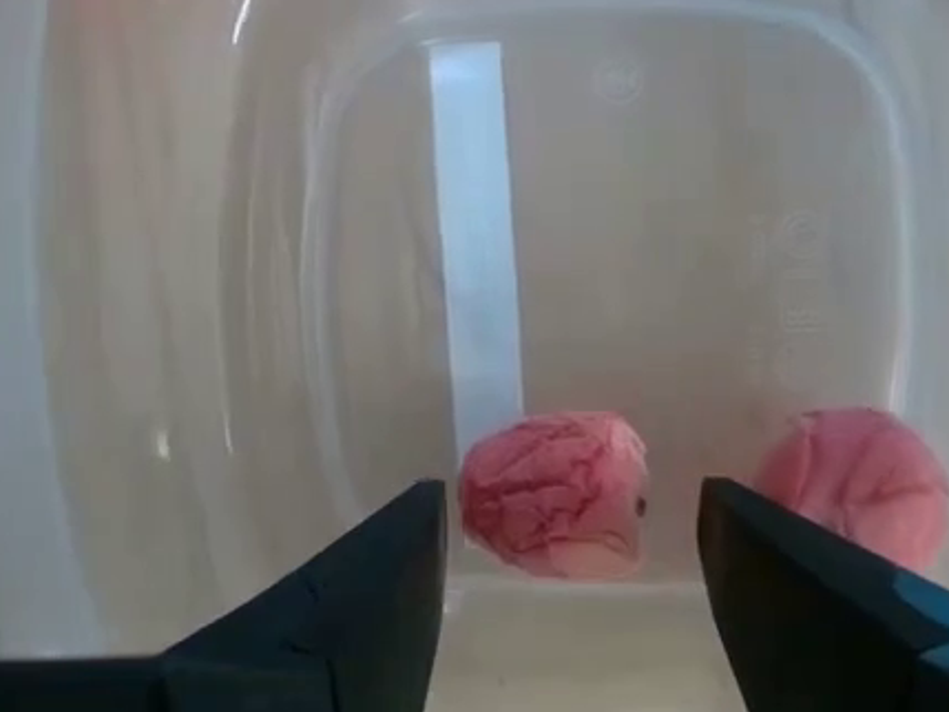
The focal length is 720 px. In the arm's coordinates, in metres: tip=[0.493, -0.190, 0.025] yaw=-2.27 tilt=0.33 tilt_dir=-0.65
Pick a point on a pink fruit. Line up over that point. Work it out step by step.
Pink fruit: pixel (556, 472)
Spot straight below the gripper: (585, 509)
Error right in the picture ≈ -0.004 m
Error up in the picture ≈ 0.007 m
Picture right, in the arm's axes = (cos(yaw), sin(yaw)) = (cos(-2.27), sin(-2.27)) = (-0.644, -0.765)
Picture up, in the arm's axes = (-sin(yaw), cos(yaw)) = (0.765, -0.644)
Move = error right × picture right + error up × picture up = -0.004 × (-0.644, -0.765) + 0.007 × (0.765, -0.644) = (0.008, -0.001) m
New position = tip + move = (0.493, -0.190) + (0.008, -0.001) = (0.501, -0.191) m
Length of the move = √(0.008² + (-0.001)²) = 0.008 m
Already lined up (within 0.02 m)? 0.008 < 0.02, so yes
